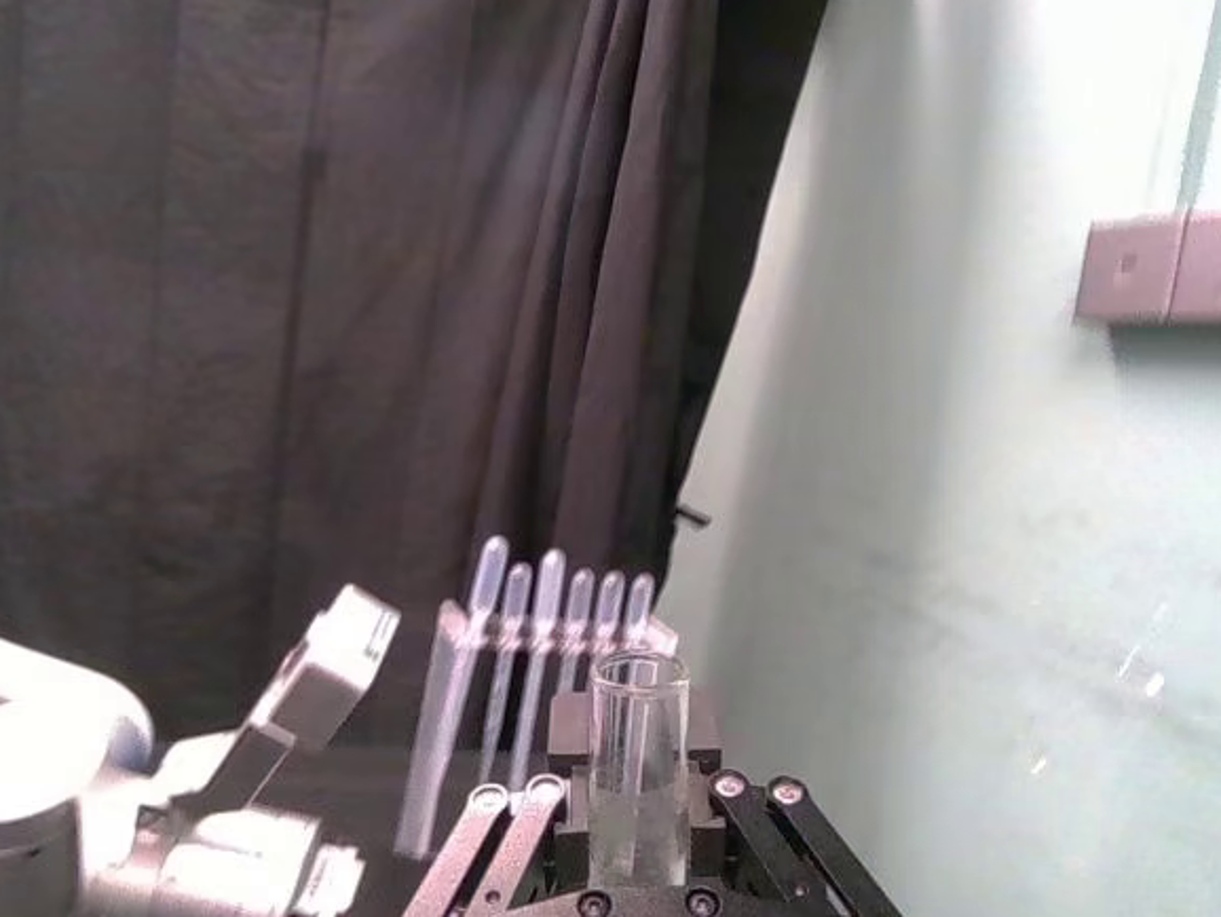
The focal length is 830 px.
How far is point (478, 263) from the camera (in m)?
1.202
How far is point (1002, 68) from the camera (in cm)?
92.0
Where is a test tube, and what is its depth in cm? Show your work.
Position in the image: (645, 814)
Edges: (592, 768), (687, 768)
Size in pixels = 687 − 592 = 95 px
Real size ≈ 1.7 cm
Distance = focal length × real size / size in pixels = 830 × 1.7 / 95 = 14.9 cm
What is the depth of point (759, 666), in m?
1.356
